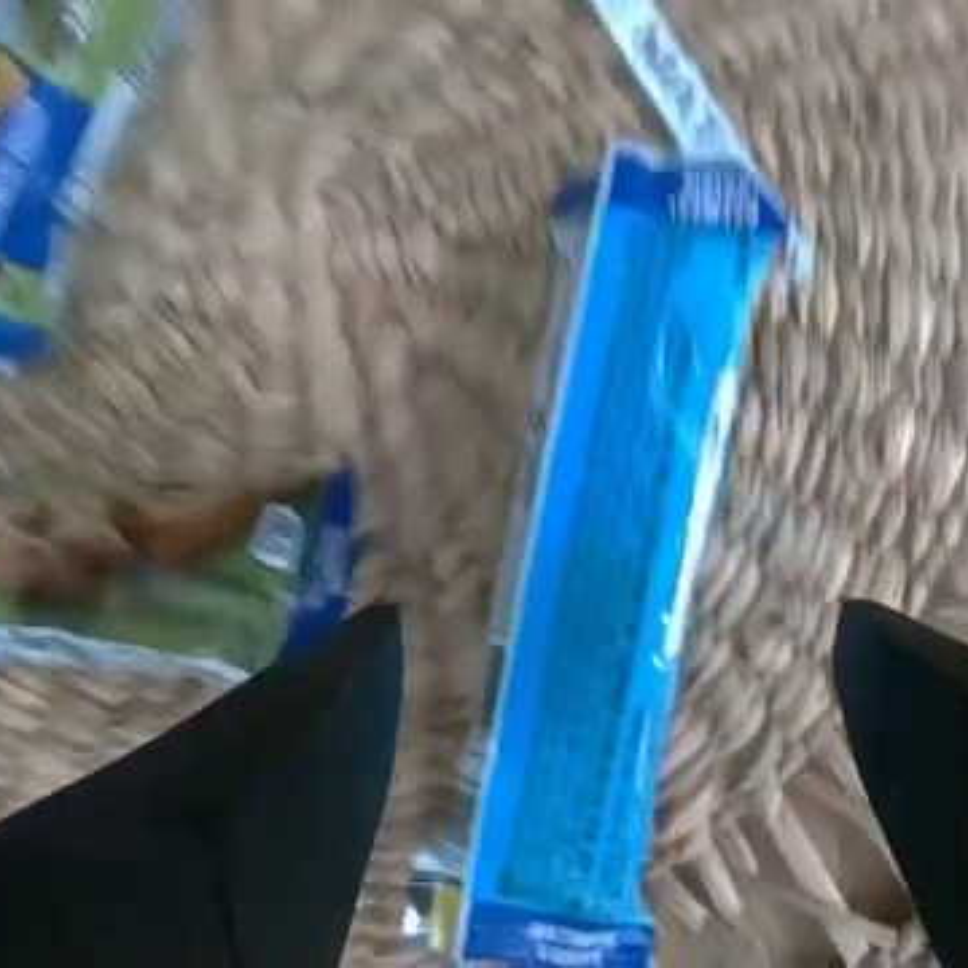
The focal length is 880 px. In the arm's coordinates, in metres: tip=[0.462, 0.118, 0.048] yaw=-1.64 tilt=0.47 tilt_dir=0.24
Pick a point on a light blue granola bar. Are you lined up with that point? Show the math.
Light blue granola bar: pixel (611, 539)
Where the gripper would land: (637, 621)
Error right in the image ~ -0.004 m
Error up in the image ~ 0.013 m
Image right, in the arm's axes = (cos(yaw), sin(yaw)) = (cos(-1.64), sin(-1.64)) = (-0.069, -0.998)
Image up, in the arm's axes = (-sin(yaw), cos(yaw)) = (0.998, -0.069)
Move = error right * image right + error up * image up = -0.004 * (-0.069, -0.998) + 0.013 * (0.998, -0.069) = (0.013, 0.003) m
Target = tip + move = (0.462, 0.118) + (0.013, 0.003) = (0.475, 0.121) m
Distance to move = sqrt(0.013**2 + 0.003**2) = 0.013 m
Lined up (within 0.02 m)? 0.013 < 0.02, so yes
